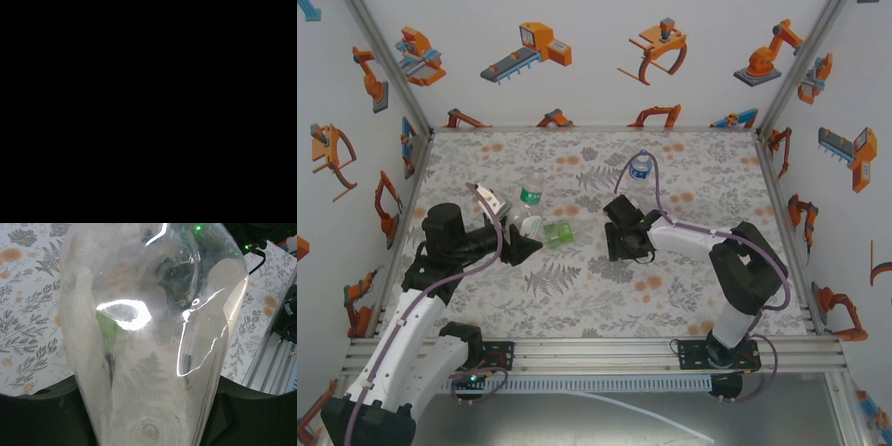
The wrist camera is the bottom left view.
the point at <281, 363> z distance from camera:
42 cm
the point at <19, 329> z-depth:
34 cm
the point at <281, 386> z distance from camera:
40 cm
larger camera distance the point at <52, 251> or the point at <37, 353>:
the point at <52, 251>
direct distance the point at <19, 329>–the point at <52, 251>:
21 cm
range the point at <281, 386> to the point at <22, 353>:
53 cm
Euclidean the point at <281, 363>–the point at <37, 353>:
52 cm
